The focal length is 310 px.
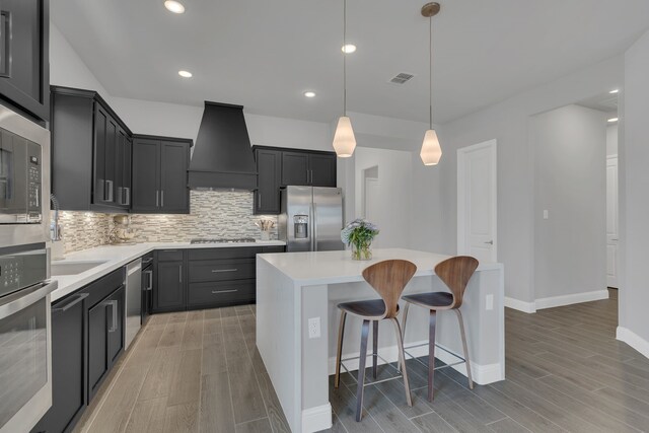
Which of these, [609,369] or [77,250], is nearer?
[609,369]

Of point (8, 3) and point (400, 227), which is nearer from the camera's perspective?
point (8, 3)

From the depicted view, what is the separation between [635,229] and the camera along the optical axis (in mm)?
2971

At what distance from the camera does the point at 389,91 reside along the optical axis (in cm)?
409

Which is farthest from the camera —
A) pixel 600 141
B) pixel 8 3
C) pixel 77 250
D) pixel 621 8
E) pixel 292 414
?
pixel 600 141

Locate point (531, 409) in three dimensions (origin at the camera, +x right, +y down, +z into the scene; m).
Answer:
(1.34, 1.25, 2.03)

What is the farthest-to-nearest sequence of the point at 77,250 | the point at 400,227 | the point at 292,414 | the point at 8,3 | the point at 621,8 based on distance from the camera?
the point at 400,227 > the point at 77,250 > the point at 621,8 > the point at 292,414 > the point at 8,3

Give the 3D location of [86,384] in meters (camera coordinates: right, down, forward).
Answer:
(-1.46, 1.03, 1.92)

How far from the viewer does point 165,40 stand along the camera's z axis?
292 centimetres

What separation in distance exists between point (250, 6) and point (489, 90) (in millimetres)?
3152

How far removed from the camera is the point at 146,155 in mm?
4246

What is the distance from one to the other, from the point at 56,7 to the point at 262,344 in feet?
10.5

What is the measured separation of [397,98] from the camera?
4.33 meters

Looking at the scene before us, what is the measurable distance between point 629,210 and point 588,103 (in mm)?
2072

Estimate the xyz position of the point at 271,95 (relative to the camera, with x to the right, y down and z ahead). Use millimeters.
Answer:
(-722, -1636, 4258)

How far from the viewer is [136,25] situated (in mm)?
2711

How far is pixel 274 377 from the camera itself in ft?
7.47

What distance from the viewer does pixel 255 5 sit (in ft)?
8.09

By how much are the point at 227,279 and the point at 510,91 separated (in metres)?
4.53

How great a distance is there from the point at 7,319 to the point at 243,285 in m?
3.48

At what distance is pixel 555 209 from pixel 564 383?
2785 millimetres

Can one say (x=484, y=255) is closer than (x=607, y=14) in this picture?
No

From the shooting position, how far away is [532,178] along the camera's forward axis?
4.07 metres
